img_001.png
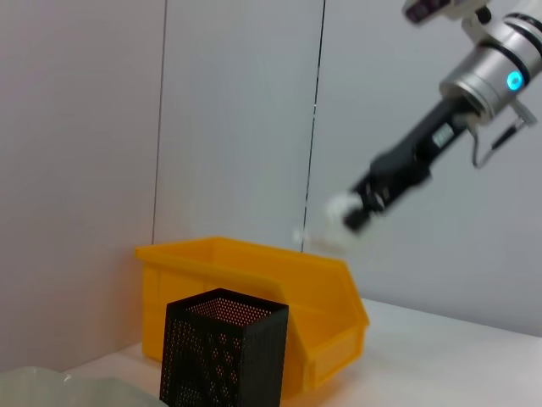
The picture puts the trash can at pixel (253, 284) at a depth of 47 cm.
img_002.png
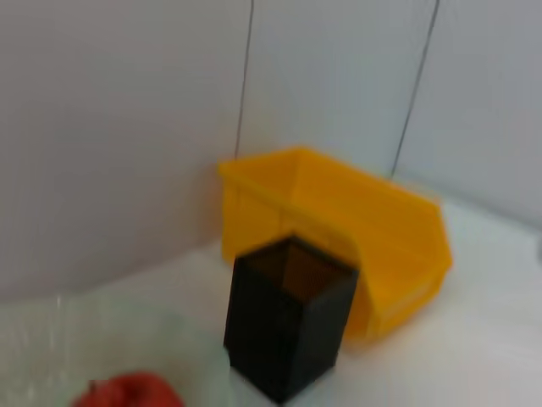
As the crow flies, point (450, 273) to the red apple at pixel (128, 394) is 45 cm.
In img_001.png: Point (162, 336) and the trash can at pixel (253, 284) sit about 15 cm from each other.
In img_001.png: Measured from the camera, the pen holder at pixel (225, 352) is 37 cm away.
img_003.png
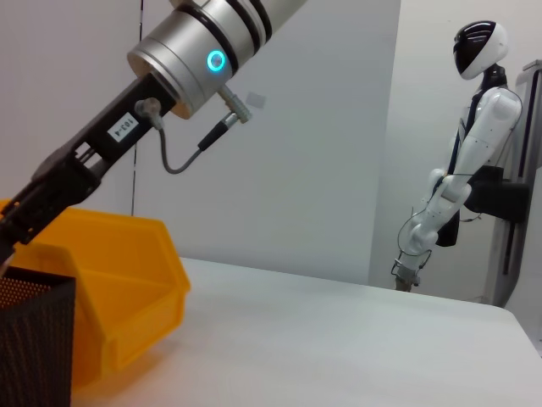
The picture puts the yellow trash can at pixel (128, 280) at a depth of 51 cm.
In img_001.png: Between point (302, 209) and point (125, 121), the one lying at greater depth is point (302, 209).
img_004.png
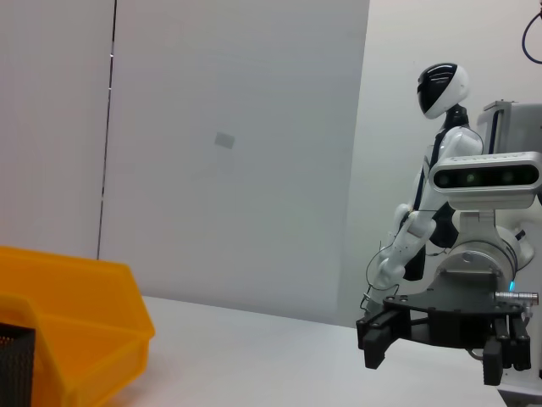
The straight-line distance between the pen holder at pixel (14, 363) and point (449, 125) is 188 cm.
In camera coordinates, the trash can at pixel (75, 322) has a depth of 51 cm.
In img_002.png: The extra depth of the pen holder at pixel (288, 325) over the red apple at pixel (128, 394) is 5 cm.
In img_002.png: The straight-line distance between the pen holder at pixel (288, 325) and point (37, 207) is 24 cm.
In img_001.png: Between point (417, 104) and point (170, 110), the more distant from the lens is point (417, 104).
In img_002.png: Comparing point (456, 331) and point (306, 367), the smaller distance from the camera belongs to point (306, 367).
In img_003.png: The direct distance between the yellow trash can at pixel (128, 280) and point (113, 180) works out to 39 cm.
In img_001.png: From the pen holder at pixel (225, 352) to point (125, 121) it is 30 cm.
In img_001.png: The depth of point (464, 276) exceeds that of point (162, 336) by 28 cm.
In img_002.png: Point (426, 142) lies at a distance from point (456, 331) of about 42 cm.
